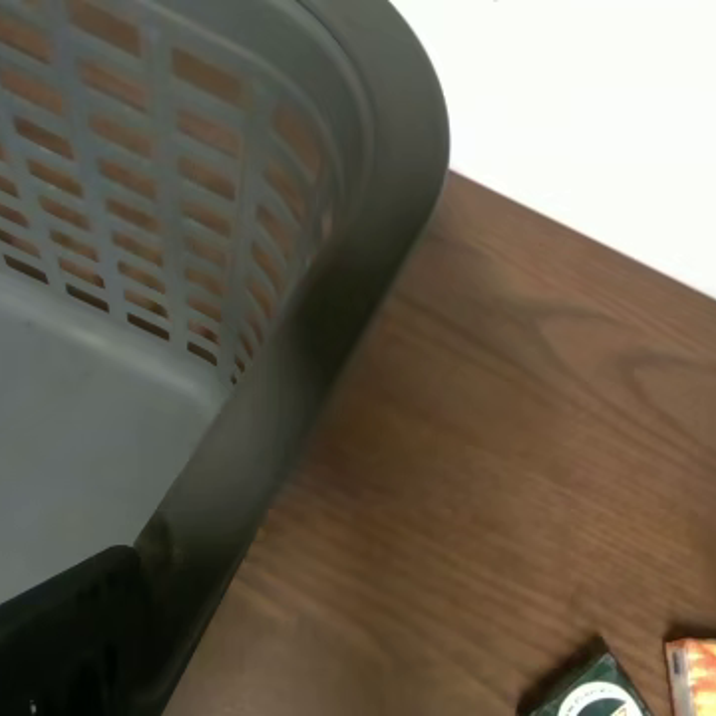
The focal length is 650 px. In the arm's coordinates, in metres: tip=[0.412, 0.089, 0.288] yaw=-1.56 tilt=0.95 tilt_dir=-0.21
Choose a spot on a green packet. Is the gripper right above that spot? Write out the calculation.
Green packet: at (599, 679)
Where the gripper would land: (285, 654)
Offset right in the image ≈ 0.173 m
Offset up in the image ≈ -0.011 m
Image right, in the arm's axes = (cos(yaw), sin(yaw)) = (cos(-1.56), sin(-1.56)) = (0.011, -1.000)
Image up, in the arm's axes = (-sin(yaw), cos(yaw)) = (1.000, 0.011)
Move = offset right * image right + offset up * image up = 0.173 * (0.011, -1.000) + (-0.011) * (1.000, 0.011) = (-0.009, -0.173) m
Target = tip + move = (0.412, 0.089) + (-0.009, -0.173) = (0.403, -0.084) m
Distance to move = sqrt((-0.009)^2 + (-0.173)^2) = 0.173 m
Lined up (within 0.02 m)? 0.173 >= 0.02, so no
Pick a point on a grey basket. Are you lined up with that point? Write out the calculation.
Grey basket: at (122, 179)
Where the gripper would land: (285, 654)
Offset right in the image ≈ -0.097 m
Offset up in the image ≈ 0.167 m
Image right, in the arm's axes = (cos(yaw), sin(yaw)) = (cos(-1.56), sin(-1.56)) = (0.011, -1.000)
Image up, in the arm's axes = (-sin(yaw), cos(yaw)) = (1.000, 0.011)
Move = offset right * image right + offset up * image up = -0.097 * (0.011, -1.000) + 0.167 * (1.000, 0.011) = (0.166, 0.099) m
Target = tip + move = (0.412, 0.089) + (0.166, 0.099) = (0.578, 0.188) m
Distance to move = sqrt(0.166^2 + 0.099^2) = 0.193 m
Lined up (within 0.02 m)? 0.193 >= 0.02, so no
